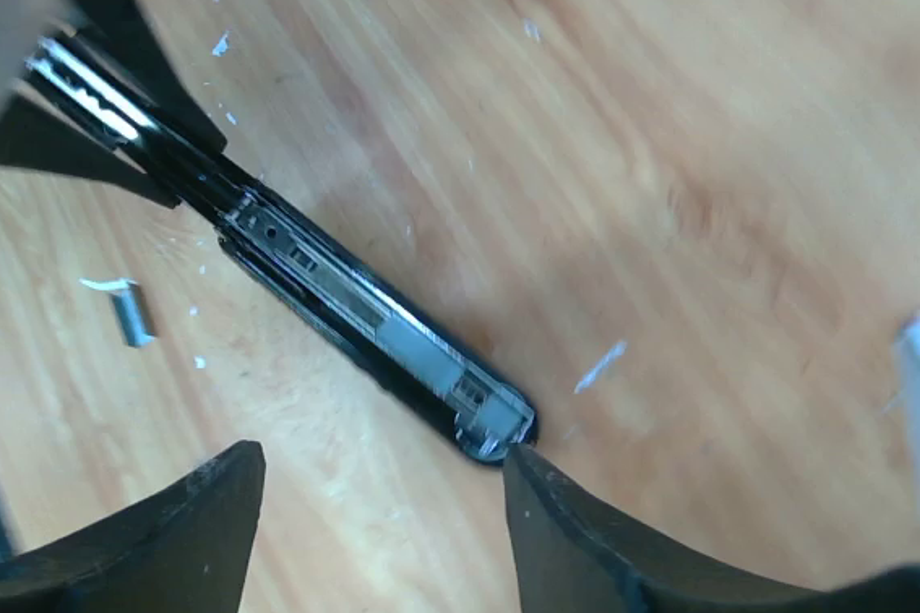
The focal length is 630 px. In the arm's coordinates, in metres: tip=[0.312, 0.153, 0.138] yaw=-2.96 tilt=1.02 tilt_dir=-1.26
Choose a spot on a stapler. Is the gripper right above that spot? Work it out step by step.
Stapler: pixel (54, 81)
Where the gripper would land: (457, 463)
Offset right in the image ≈ -0.123 m
Offset up in the image ≈ 0.129 m
Image right, in the arm's axes = (cos(yaw), sin(yaw)) = (cos(-2.96), sin(-2.96)) = (-0.984, -0.181)
Image up, in the arm's axes = (-sin(yaw), cos(yaw)) = (0.181, -0.984)
Move = offset right · image right + offset up · image up = -0.123 · (-0.984, -0.181) + 0.129 · (0.181, -0.984) = (0.144, -0.105) m
Target = tip + move = (0.312, 0.153) + (0.144, -0.105) = (0.456, 0.048) m
Distance to move = √(0.144² + (-0.105)²) = 0.178 m
Lined up (within 0.02 m)? 0.178 ≥ 0.02, so no
